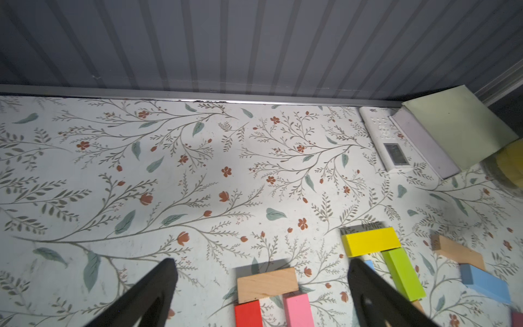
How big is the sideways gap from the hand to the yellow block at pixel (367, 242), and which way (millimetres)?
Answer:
right 160 mm
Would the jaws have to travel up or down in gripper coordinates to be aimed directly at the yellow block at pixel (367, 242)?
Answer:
down
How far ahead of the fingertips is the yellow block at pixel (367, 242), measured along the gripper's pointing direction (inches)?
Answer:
around 5.2 in
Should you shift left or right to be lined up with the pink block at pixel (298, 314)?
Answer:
right
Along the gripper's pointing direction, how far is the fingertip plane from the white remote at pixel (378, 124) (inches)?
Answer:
around 13.1 in
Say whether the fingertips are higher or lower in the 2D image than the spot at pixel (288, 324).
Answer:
higher
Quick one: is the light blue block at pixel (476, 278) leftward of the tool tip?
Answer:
no
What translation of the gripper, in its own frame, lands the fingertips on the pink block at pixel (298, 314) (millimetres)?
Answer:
right 44 mm, down 158 mm, forward 55 mm
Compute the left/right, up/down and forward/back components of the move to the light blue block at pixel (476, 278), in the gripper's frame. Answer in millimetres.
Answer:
right 333 mm, down 189 mm, forward 114 mm
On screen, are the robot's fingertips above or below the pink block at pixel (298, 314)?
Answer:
above
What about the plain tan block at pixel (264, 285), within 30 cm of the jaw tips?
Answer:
yes
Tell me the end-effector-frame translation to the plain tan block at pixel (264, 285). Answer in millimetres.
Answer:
right 4 mm, down 138 mm, forward 74 mm
